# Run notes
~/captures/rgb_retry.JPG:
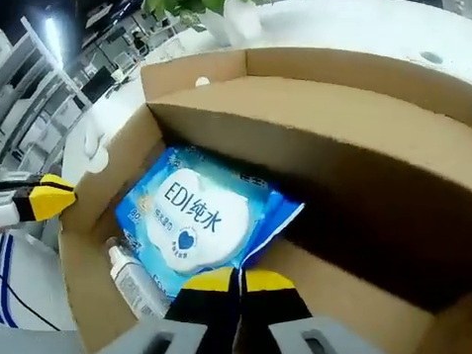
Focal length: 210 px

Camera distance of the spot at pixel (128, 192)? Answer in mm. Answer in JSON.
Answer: {"answer_mm": 197}
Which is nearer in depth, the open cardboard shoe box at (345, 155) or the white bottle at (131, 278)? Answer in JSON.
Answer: {"answer": "open cardboard shoe box"}
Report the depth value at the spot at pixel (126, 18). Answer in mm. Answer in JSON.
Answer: {"answer_mm": 4041}
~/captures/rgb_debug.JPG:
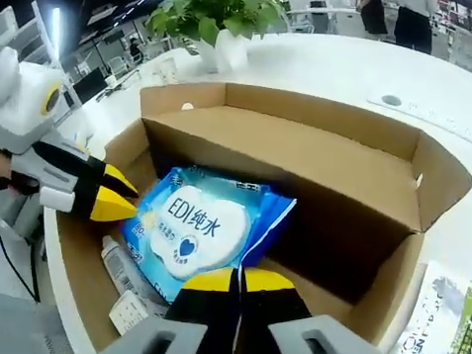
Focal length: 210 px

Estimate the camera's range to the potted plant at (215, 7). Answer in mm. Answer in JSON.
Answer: {"answer_mm": 386}
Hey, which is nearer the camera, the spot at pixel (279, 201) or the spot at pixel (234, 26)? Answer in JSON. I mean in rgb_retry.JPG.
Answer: {"answer": "spot at pixel (279, 201)"}
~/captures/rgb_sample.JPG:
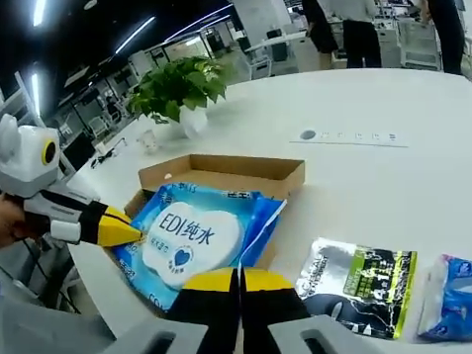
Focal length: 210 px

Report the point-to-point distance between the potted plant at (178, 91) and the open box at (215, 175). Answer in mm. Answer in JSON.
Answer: {"answer_mm": 358}
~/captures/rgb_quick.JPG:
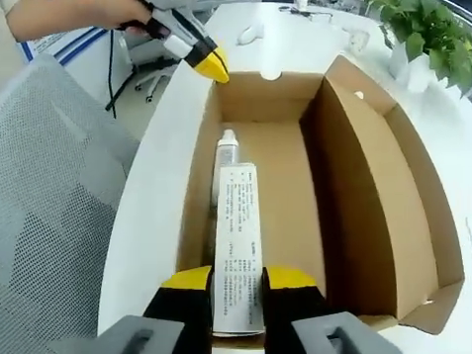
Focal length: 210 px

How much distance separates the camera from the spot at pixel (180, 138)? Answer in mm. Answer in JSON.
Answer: {"answer_mm": 315}
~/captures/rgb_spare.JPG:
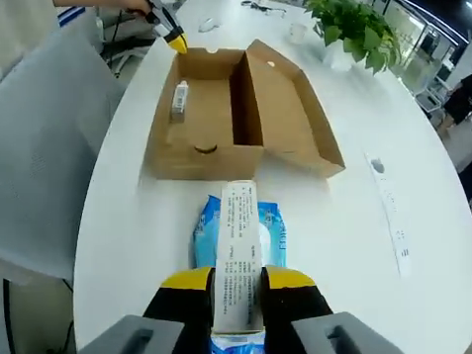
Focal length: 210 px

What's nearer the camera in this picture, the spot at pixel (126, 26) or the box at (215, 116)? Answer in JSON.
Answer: {"answer": "box at (215, 116)"}
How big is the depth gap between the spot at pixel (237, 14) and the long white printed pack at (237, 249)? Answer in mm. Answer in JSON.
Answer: {"answer_mm": 726}
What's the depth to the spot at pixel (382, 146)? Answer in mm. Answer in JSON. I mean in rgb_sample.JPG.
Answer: {"answer_mm": 359}
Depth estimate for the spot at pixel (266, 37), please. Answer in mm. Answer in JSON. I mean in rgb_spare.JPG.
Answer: {"answer_mm": 695}
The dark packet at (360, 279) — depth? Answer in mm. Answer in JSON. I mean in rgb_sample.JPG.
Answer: {"answer_mm": 209}
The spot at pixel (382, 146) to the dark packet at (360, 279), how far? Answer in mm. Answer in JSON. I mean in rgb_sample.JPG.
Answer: {"answer_mm": 289}
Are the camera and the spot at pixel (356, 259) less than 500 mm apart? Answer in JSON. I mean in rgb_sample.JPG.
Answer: {"answer": true}
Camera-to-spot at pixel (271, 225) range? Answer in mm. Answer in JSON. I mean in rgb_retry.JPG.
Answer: {"answer_mm": 114}
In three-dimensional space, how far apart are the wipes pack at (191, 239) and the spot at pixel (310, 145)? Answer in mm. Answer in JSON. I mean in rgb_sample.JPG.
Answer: {"answer_mm": 388}
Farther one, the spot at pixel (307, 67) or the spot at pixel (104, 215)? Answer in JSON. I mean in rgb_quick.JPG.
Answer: {"answer": "spot at pixel (307, 67)"}
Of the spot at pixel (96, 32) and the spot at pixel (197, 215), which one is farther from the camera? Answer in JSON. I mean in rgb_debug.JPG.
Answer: {"answer": "spot at pixel (96, 32)"}
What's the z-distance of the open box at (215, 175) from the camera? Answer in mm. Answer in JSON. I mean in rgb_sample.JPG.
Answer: {"answer_mm": 470}
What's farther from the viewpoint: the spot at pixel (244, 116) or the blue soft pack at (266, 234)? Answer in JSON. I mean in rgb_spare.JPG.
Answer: {"answer": "spot at pixel (244, 116)"}
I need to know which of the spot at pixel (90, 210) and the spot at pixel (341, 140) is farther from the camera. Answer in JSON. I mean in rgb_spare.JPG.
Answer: {"answer": "spot at pixel (341, 140)"}
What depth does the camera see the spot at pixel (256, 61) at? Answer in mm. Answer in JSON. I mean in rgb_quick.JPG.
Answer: {"answer_mm": 455}
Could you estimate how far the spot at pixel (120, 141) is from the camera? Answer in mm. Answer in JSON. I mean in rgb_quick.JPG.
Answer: {"answer_mm": 293}
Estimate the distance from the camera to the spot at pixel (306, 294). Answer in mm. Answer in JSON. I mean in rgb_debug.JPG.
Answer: {"answer_mm": 139}
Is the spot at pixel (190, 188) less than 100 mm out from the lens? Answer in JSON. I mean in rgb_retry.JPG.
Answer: {"answer": false}
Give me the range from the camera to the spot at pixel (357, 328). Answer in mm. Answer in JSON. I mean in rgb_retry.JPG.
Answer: {"answer_mm": 86}
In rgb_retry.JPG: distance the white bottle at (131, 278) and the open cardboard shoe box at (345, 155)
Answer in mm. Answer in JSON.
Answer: {"answer_mm": 168}
